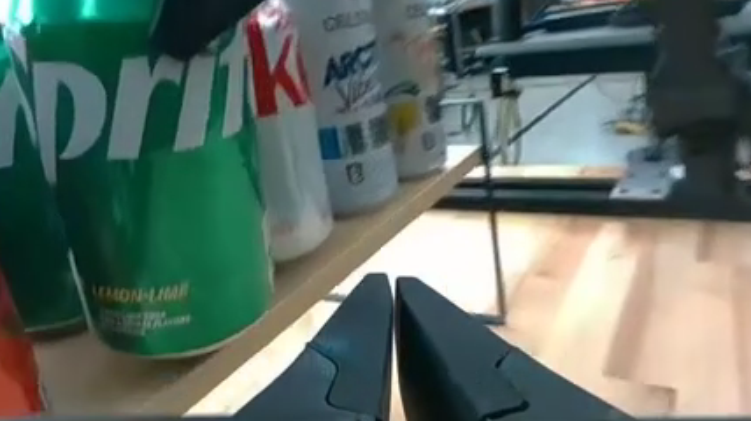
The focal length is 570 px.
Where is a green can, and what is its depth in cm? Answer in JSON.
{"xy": [146, 127], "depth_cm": 15.7}
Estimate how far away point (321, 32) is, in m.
0.273
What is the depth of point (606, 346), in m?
0.398
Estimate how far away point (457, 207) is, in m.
0.705
